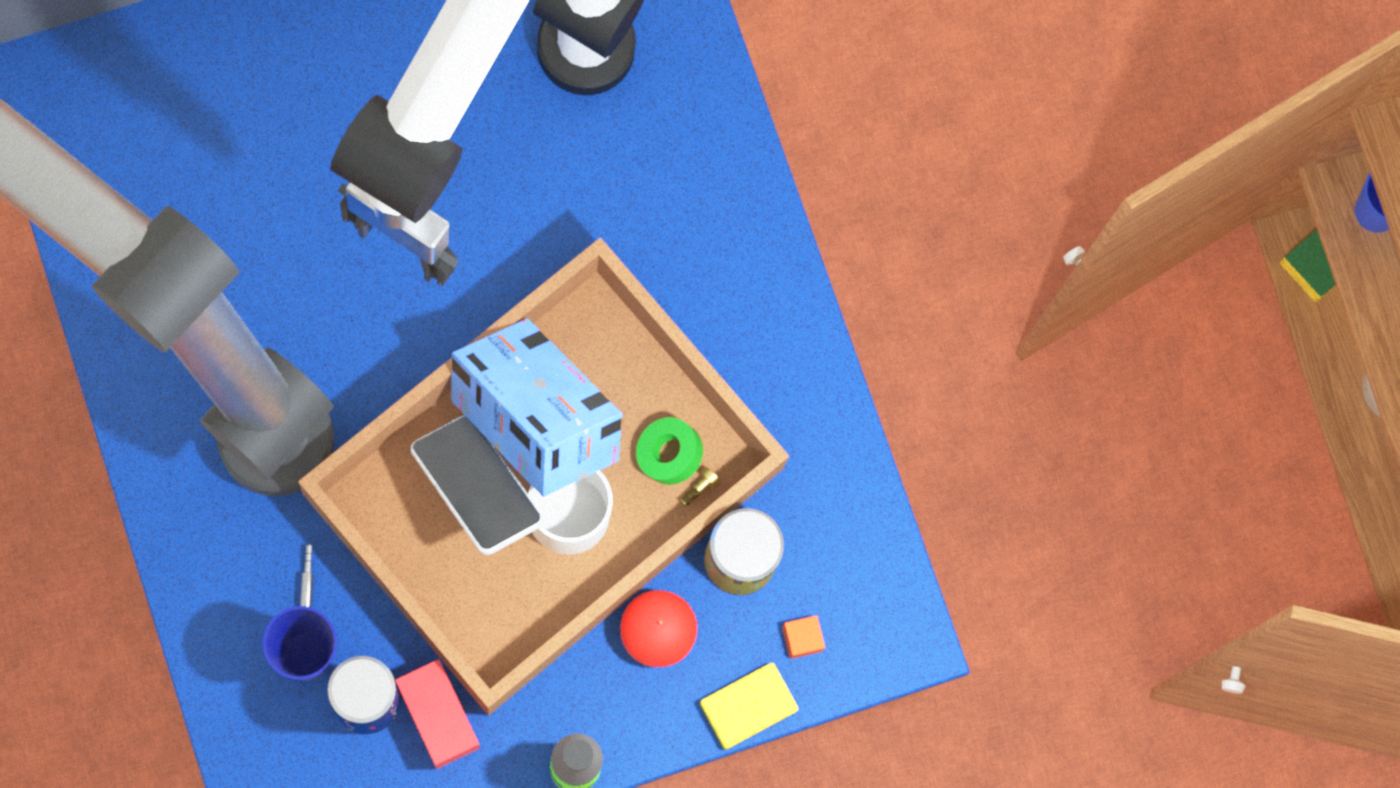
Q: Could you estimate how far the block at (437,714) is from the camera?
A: 322 centimetres
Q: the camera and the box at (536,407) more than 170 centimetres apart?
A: yes
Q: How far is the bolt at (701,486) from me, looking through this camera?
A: 331 centimetres
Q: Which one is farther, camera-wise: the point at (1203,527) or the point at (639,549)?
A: the point at (1203,527)
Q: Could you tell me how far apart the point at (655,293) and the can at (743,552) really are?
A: 32 centimetres
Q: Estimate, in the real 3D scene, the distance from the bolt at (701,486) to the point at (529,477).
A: 20 centimetres
